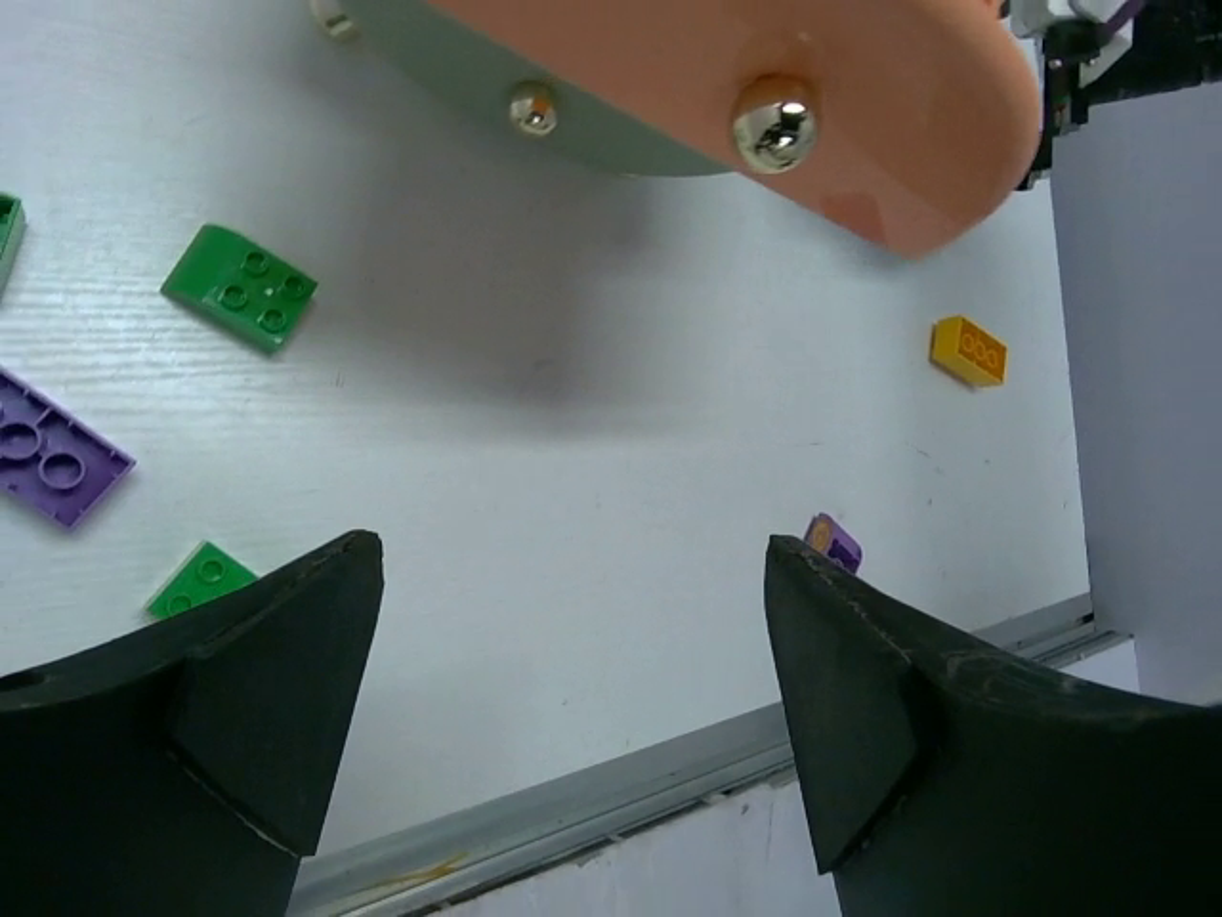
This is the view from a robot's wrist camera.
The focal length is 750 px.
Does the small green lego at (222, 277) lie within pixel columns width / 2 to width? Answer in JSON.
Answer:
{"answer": "no"}
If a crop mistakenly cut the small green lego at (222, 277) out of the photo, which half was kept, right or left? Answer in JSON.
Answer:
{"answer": "right"}
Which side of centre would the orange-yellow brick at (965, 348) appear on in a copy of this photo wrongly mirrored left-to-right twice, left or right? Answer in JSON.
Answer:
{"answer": "right"}
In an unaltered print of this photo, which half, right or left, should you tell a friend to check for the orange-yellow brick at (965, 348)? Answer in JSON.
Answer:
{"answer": "right"}
